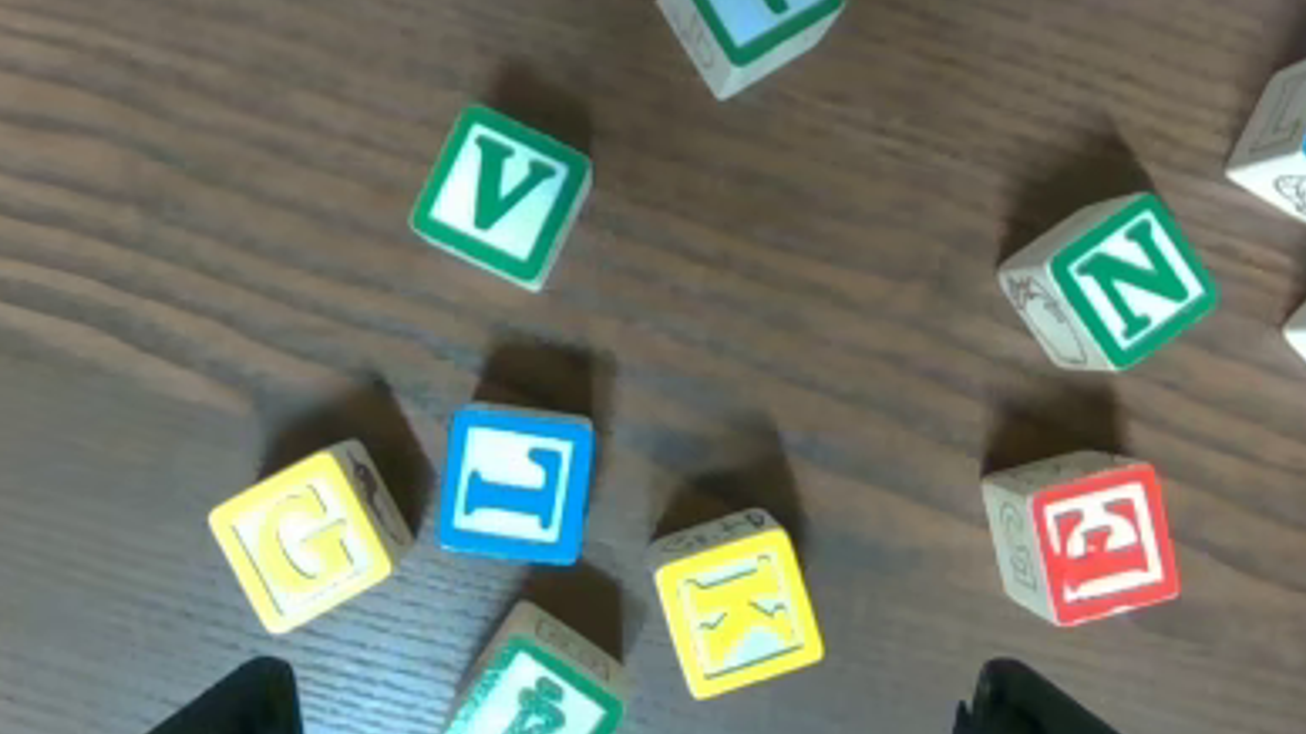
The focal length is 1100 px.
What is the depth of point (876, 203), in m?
0.267
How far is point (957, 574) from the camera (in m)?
0.266
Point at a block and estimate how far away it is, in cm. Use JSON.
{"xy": [755, 1], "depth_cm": 23.6}
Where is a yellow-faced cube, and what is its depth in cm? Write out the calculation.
Position in the image: (314, 533)
Edge pixels: (277, 472), (348, 598)
Size in the image = sqrt((348 - 277)^2 + (598 - 472)^2) = 145 px
Real size: about 3.1 cm
Depth = focal length * real size / size in the image = 1100 * 3.1 / 145 = 23.5 cm
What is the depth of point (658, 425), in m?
0.264
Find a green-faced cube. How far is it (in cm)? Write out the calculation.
Position in the image: (1105, 284)
Edge pixels: (1033, 336), (1182, 237)
Size in the image = sqrt((1182 - 1033)^2 + (336 - 237)^2) = 179 px
Real size: about 3.9 cm
Depth = focal length * real size / size in the image = 1100 * 3.9 / 179 = 24.0 cm
